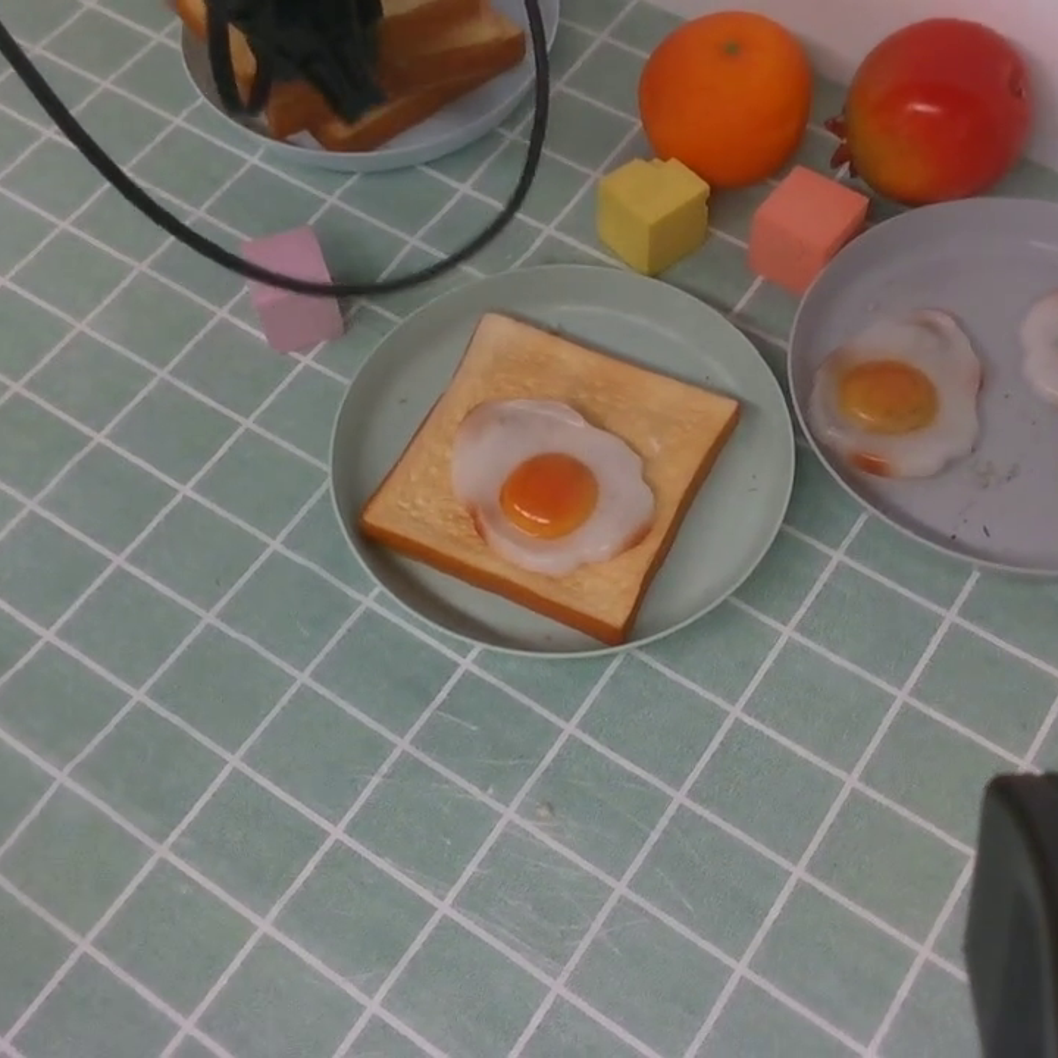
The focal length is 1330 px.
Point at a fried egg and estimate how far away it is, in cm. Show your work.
Location: (553, 490)
Opposite edges: (468, 509), (634, 450)
Size in the image = sqrt((634 - 468)**2 + (509 - 450)**2) = 176 px
Real size ~ 7.0 cm
Depth = focal length * real size / size in the image = 1330 * 7.0 / 176 = 52.9 cm
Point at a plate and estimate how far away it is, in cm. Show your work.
Location: (612, 310)
Opposite edges: (333, 434), (790, 485)
Size in the image = sqrt((790 - 333)**2 + (485 - 434)**2) = 460 px
Real size ~ 18.6 cm
Depth = focal length * real size / size in the image = 1330 * 18.6 / 460 = 53.8 cm
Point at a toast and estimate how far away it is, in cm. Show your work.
Location: (670, 416)
Opposite edges: (427, 415), (679, 525)
Size in the image = sqrt((679 - 427)**2 + (525 - 415)**2) = 275 px
Real size ~ 11.3 cm
Depth = focal length * real size / size in the image = 1330 * 11.3 / 275 = 54.7 cm
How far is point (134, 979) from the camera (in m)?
0.46
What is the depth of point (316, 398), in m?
0.57
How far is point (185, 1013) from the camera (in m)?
0.45
